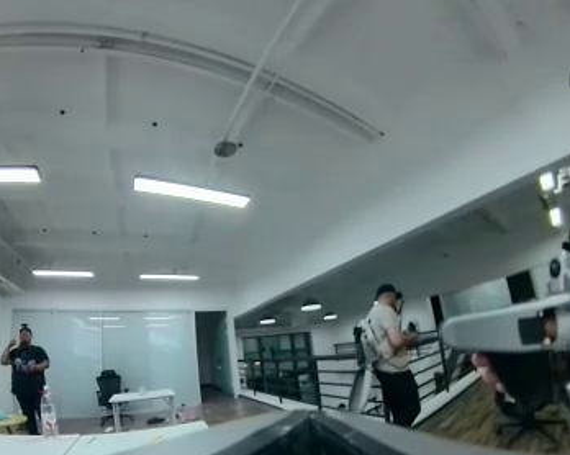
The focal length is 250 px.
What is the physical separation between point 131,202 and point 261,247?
249.6cm

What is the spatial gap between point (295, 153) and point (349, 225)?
1.172m

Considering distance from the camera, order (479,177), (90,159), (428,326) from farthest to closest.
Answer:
(428,326) > (90,159) > (479,177)

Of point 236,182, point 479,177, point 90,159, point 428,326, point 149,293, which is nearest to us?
point 479,177

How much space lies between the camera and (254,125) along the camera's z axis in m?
2.837

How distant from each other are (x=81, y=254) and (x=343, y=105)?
6.030 metres

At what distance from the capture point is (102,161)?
2.876 meters

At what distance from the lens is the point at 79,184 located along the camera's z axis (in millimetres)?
3097

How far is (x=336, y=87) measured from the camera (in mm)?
2278

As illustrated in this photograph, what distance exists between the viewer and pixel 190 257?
581.2cm

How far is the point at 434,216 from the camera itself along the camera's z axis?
2101 mm

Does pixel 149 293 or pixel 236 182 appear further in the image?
pixel 149 293

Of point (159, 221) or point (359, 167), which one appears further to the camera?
point (159, 221)

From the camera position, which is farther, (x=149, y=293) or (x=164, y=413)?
(x=149, y=293)

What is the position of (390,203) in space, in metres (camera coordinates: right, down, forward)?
(1.115, -0.286, 2.552)

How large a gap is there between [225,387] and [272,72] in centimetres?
648.9

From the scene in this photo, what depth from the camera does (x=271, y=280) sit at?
453.8 centimetres

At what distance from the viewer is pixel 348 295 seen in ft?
20.557

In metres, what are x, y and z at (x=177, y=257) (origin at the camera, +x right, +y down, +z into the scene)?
(-2.539, 0.636, 5.607)

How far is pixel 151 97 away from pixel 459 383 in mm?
5627

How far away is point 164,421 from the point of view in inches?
126.40

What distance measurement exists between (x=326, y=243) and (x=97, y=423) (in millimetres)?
5180

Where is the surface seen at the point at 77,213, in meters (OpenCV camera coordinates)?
(-3.504, -0.427, 3.637)
